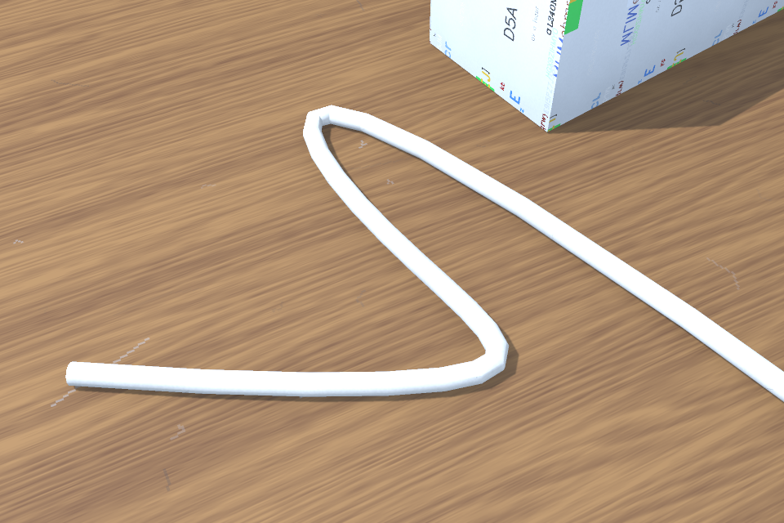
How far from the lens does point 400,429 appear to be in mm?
224

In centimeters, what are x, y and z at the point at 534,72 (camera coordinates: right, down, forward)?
(4.9, -6.5, 29.2)

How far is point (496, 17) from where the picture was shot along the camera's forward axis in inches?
11.64

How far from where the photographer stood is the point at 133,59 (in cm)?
33.3

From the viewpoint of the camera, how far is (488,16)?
0.299 meters

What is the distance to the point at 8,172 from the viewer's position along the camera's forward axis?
0.290 meters

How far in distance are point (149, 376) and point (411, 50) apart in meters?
0.173

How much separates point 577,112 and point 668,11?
0.153ft

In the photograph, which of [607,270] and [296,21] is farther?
[296,21]

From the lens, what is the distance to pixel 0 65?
331 millimetres

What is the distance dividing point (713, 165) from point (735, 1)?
7.8cm

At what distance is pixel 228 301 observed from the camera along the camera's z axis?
253mm

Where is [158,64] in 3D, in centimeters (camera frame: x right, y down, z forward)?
(-9.1, -7.7, 33.1)

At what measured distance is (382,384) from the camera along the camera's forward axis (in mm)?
226

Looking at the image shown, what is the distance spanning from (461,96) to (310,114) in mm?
58

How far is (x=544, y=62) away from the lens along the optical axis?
0.285 m

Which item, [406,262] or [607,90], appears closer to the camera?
[406,262]

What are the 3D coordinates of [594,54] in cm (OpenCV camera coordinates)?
(6.9, -7.0, 28.9)

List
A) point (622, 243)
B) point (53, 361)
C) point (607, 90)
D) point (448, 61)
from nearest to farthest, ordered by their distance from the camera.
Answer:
point (53, 361) → point (622, 243) → point (607, 90) → point (448, 61)

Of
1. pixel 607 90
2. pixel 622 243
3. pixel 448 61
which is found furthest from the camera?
pixel 448 61

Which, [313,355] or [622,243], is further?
[622,243]

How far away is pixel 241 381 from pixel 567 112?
6.00 inches

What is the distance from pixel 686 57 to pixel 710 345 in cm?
13.9
